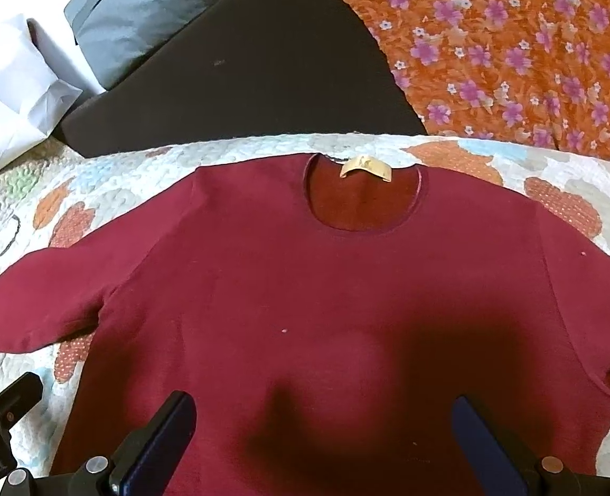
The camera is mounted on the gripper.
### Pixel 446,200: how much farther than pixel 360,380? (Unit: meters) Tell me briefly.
Something like 0.09 meters.

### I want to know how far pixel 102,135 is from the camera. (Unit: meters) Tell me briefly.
Its depth is about 0.49 meters.

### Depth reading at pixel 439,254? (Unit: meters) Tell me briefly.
The camera is 0.21 meters from pixel 439,254.

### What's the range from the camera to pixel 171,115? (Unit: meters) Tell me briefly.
It's about 0.44 meters away.

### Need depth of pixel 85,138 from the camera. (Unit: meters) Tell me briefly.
Pixel 85,138 sits about 0.50 meters away.

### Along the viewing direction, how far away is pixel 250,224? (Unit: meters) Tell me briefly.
Around 0.26 meters.

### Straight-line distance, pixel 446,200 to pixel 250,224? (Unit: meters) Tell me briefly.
roughly 0.16 meters

